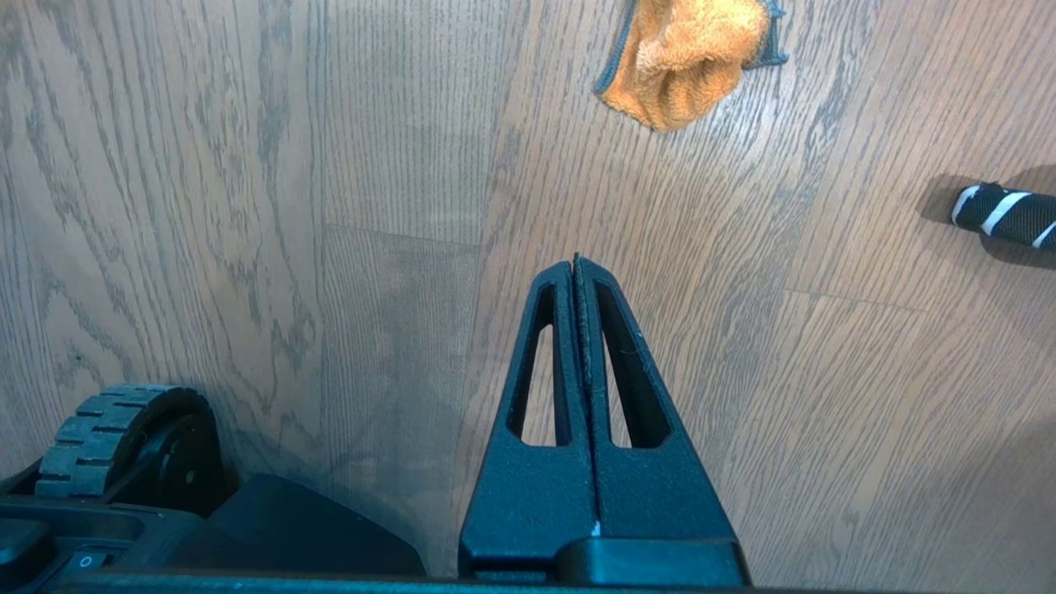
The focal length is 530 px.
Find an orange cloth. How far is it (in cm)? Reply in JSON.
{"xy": [689, 57], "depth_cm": 29.6}
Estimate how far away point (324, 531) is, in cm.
44.9
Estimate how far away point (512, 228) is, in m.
0.43
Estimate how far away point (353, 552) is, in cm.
45.0
